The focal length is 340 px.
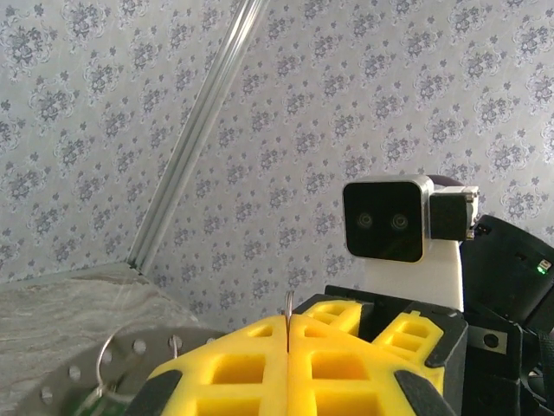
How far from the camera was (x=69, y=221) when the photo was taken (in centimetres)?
61.9

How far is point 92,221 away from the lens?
0.667 meters

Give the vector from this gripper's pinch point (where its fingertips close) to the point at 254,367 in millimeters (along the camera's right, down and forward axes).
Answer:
(-7, -2, -22)

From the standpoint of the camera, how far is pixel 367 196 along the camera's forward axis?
0.174 meters

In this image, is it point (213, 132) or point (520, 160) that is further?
point (213, 132)

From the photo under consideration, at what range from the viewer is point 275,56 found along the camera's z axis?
2.422 ft

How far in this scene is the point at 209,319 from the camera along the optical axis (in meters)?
0.785

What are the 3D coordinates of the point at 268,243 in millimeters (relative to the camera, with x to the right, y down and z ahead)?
(-27, 77, 741)

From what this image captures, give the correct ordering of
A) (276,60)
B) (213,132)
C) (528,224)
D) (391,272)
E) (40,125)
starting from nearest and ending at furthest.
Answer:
(391,272)
(40,125)
(528,224)
(276,60)
(213,132)

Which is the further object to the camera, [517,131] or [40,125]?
[517,131]

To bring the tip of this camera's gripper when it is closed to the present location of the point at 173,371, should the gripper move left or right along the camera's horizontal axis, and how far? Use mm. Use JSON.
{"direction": "left", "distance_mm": 22}

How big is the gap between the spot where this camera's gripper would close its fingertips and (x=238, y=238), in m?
0.680

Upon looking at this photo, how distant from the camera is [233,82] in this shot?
771 mm

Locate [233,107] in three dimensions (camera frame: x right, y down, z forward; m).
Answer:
(-0.109, -0.230, 0.771)

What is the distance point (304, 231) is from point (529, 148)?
434mm

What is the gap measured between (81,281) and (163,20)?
0.498 meters

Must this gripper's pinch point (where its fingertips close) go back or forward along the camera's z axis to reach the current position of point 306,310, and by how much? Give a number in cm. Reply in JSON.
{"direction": "forward", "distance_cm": 6.2}

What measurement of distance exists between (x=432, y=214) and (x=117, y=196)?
672mm

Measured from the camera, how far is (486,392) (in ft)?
0.472

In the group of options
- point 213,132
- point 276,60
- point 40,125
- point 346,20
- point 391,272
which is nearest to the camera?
point 391,272

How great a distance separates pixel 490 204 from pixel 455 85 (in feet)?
0.746

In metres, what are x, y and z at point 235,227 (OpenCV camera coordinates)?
(-0.102, 0.043, 0.768)

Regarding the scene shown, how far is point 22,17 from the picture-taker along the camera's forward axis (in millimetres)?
421

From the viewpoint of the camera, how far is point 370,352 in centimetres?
6.9

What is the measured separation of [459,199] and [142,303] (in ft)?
2.099

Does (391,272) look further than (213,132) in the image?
No

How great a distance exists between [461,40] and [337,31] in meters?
0.237
